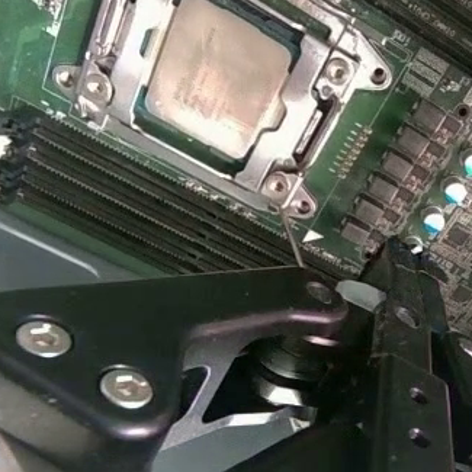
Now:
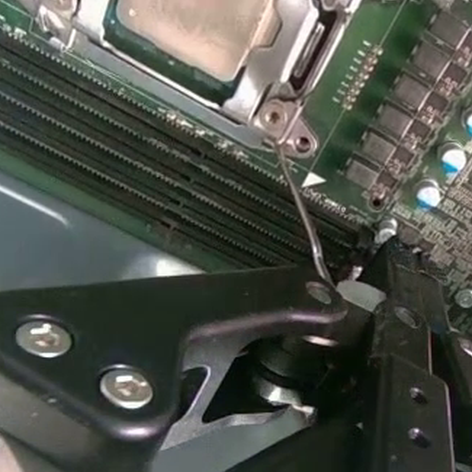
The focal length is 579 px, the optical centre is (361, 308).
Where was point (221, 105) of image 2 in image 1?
[233, 176]
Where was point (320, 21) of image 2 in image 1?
[318, 108]
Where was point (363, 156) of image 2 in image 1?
[356, 217]
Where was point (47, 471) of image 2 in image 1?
on the gripper
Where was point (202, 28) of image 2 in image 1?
[217, 114]
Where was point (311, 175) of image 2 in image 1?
[311, 232]
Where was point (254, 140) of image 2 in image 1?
[261, 203]
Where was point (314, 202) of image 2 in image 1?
[313, 255]
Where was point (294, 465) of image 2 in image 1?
on the gripper
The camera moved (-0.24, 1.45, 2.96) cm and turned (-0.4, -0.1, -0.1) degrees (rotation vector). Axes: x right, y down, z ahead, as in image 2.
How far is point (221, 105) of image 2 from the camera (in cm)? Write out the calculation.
Same point in image 1: (233, 176)
Lens distortion: small
Corrected for the turn = (233, 176) rotated by (0.4, 0.1, 0.1) degrees = (234, 172)
Shift in y = 172 - 105 = 67 px
Pixels from centre = 172 - 308 = -136 px
Depth = (focal length * move down - pixels from centre * move ahead) / shift = (579 * 1.45 - (-136) * 2.96) / 67 = (839.55 - (-402.56)) / 67 = 1242.11 / 67 = 18.5 cm
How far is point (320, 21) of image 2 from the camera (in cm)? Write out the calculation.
Same point in image 1: (318, 108)
Lens distortion: small
Corrected for the turn = (318, 108) rotated by (0.4, 0.1, 0.1) degrees = (319, 103)
Shift in y = 103 - 21 = 82 px
Pixels from centre = 103 - 308 = -205 px
Depth = (focal length * move down - pixels from centre * move ahead) / shift = (579 * 1.45 - (-205) * 2.96) / 82 = (839.55 - (-606.8)) / 82 = 1446.35 / 82 = 17.6 cm
